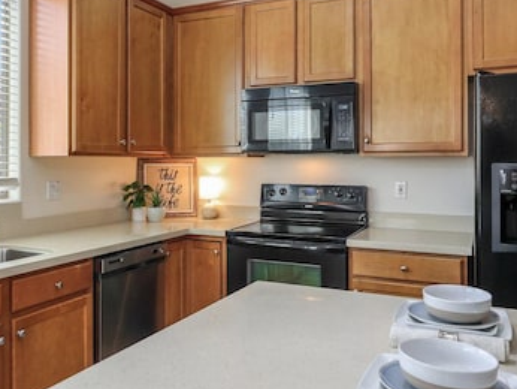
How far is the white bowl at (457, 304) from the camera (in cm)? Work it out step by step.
Edge pixels: (423, 302), (492, 302)
Physical span ≈ 16.4 cm
Apparent span = 492 - 423 = 69 px
Focal length ≈ 520 px
Distance from the camera = focal length · physical span / apparent span = 520 · 16.4 / 69 = 123.6 cm
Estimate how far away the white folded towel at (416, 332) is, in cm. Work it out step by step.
Edge pixels: (389, 334), (509, 351)
Physical span ≈ 26.7 cm
Apparent span = √((509 - 389)² + (351 - 334)²) = 121 px
Distance from the camera = focal length · physical span / apparent span = 520 · 26.7 / 121 = 114.7 cm
